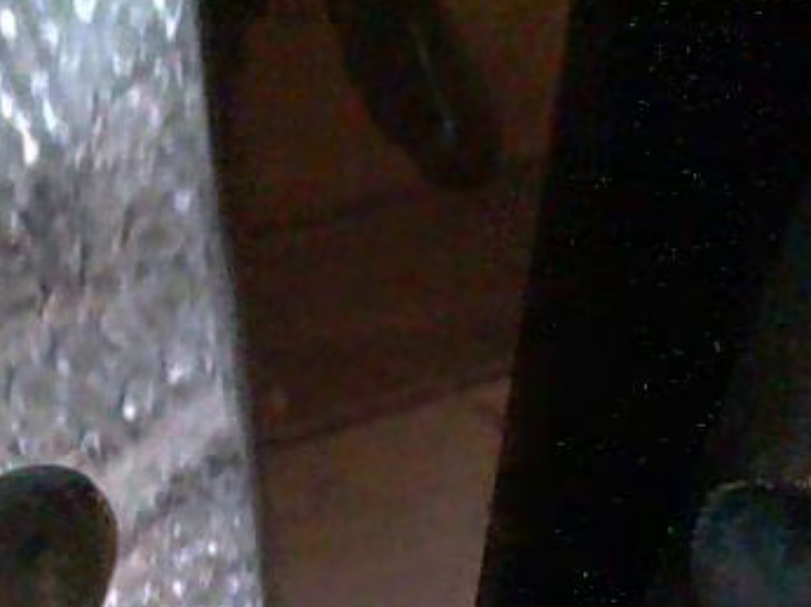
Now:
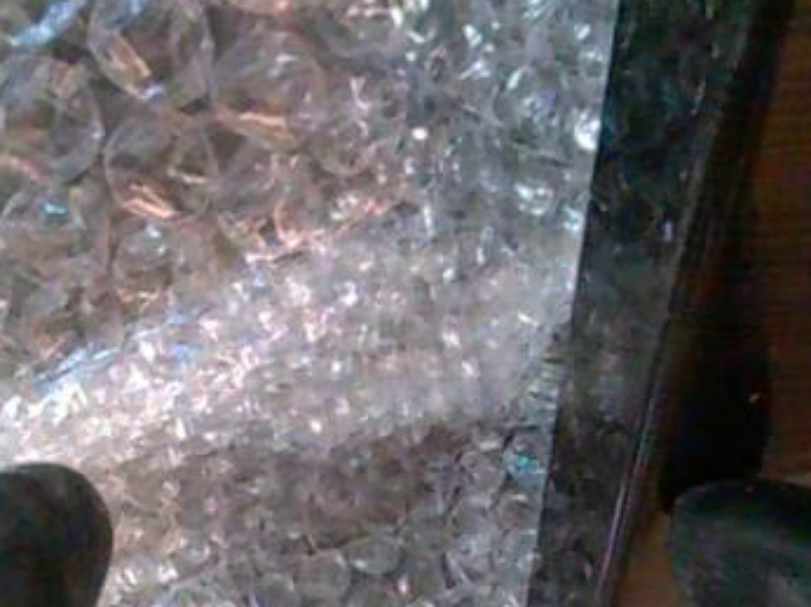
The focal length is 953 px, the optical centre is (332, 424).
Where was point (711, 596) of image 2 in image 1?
on the gripper
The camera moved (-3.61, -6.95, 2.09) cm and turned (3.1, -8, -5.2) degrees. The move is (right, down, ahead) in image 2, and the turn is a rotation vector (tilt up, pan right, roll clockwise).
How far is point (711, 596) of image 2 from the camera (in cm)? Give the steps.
Match in image 1: it moves with the camera, so can't triangulate
Depth ≈ 8.4 cm
